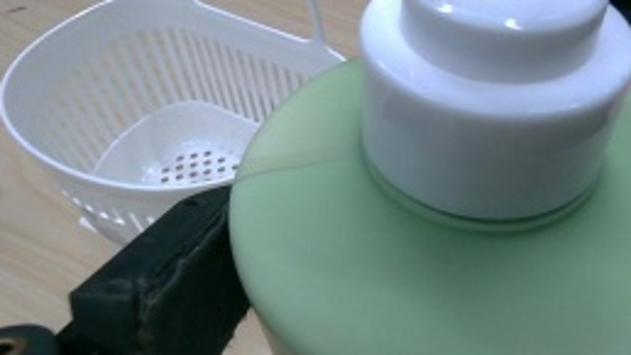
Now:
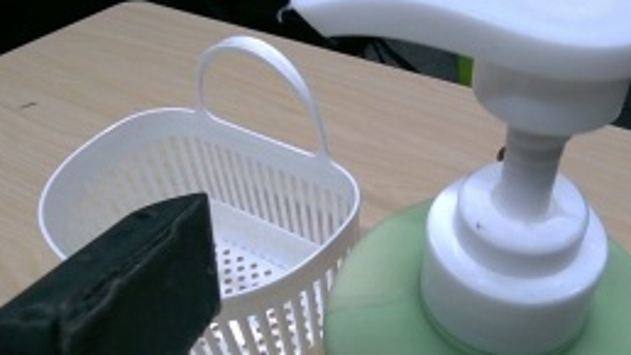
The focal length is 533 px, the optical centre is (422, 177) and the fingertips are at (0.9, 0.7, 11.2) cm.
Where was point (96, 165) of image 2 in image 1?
[67, 54]
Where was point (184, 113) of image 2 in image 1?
out of view
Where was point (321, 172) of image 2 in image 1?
[316, 61]
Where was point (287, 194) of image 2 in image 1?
[279, 89]
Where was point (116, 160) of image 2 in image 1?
[90, 51]
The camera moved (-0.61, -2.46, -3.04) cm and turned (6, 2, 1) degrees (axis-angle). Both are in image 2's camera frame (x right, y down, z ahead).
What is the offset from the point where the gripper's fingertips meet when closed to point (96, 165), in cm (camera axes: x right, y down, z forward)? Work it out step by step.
In image 1: (67, 54)
Lens distortion: small
With the camera's turn undone = (67, 54) rotated by (-6, -2, -1) degrees = (45, 116)
Shift in x = 45 - 96 = -51 px
Pixels from centre = 45 - 422 = -377 px
Depth = (focal length * move right - pixels from centre * move ahead) / shift = (533 * (-0.61) - (-377) * (-3.04)) / (-51) = (-325.13 - 1146.08) / (-51) = -1471.21 / (-51) = 28.8 cm
Right of the camera ≈ -17.8 cm
Down from the camera ≈ -0.7 cm
From the fingertips = (right, down, depth) - fingertips = (-17.8, -0.7, 28.8) - (0.9, 0.7, 11.2) = (-18.7, -1.4, 17.6) cm
Would closing now pinch that exact spot? no
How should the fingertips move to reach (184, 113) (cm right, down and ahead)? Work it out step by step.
In image 1: out of view, so can't triangulate
Estimated depth ≈ 31.3 cm
Right of the camera = (x - centre x) * depth / focal length = (184 - 422) * 31.3 / 533 = -14.0 cm
Down from the camera = (y - centre y) * depth / focal length = (113 - 177) * 31.3 / 533 = -3.8 cm
From the fingertips = (right, down, depth) - fingertips = (-14.0, -3.8, 31.3) - (0.9, 0.7, 11.2) = (-14.9, -4.5, 20.1) cm
Would closing now pinch that exact spot? no
